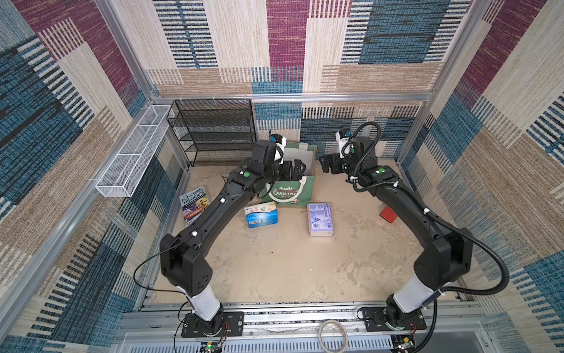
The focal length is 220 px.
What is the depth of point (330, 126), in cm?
111.1
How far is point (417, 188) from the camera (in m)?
1.116
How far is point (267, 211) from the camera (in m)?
0.933
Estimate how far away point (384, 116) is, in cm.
106.1
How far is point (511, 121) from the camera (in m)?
0.639
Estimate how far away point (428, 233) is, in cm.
47.1
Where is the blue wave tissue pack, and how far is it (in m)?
(263, 214), 0.922 m
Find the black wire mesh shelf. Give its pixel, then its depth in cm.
(205, 129), 111.0 cm
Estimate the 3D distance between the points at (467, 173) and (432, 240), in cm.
51.2
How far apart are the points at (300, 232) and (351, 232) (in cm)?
22.4
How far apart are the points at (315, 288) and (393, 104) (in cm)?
86.1
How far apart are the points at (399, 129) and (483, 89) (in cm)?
40.0
